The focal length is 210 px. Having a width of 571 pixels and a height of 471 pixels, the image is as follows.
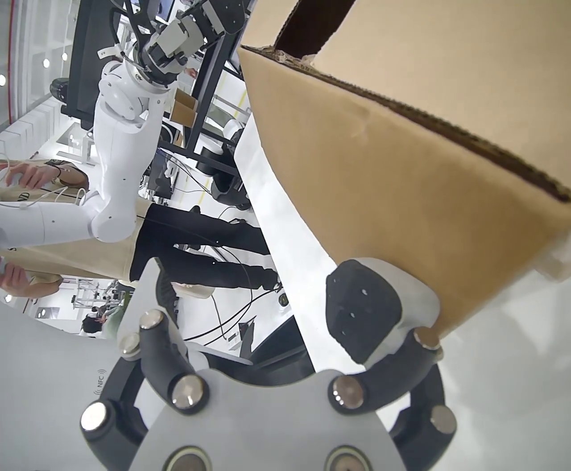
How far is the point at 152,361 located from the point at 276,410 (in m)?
0.041

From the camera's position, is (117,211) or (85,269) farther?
(85,269)

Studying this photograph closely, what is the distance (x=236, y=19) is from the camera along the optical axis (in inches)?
10.25

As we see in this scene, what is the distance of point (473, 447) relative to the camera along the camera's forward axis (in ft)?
0.458

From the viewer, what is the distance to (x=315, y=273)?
303 mm

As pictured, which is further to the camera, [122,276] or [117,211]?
[122,276]

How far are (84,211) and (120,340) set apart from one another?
1.824 ft

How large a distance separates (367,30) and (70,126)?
561.3 cm

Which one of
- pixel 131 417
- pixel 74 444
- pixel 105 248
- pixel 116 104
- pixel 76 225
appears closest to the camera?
pixel 131 417

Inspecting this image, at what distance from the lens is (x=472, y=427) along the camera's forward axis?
144mm

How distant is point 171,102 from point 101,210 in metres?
0.436

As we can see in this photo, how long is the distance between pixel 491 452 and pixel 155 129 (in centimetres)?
58.5

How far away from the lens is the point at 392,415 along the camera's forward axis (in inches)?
7.34

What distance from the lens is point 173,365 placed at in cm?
6.6

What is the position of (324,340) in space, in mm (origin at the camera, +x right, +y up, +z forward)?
(52, -131, 267)

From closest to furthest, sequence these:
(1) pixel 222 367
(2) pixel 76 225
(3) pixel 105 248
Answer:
(2) pixel 76 225
(1) pixel 222 367
(3) pixel 105 248

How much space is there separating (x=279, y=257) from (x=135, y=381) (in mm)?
306

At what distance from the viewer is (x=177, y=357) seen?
0.069m

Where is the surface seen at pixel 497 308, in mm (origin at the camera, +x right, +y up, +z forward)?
(156, -52, 147)

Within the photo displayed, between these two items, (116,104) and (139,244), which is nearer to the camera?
(116,104)

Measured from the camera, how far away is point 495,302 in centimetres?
14.9

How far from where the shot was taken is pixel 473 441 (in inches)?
5.55

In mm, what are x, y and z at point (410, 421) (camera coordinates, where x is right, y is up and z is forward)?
(41, -59, 66)
